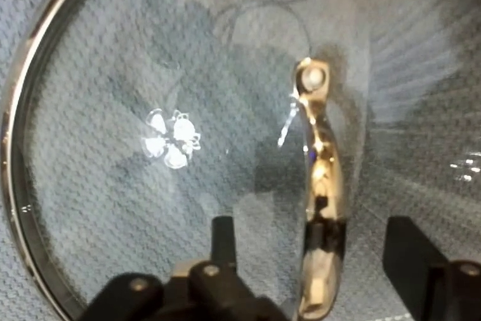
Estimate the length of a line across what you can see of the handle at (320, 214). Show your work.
Physical size ~ 10.4 cm
Endpoints: (319, 60), (321, 319)
Apparent size = sqrt((321 - 319)**2 + (319 - 60)**2) = 259 px
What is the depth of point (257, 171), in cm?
22.1
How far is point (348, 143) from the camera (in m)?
0.220
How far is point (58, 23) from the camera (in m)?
0.187
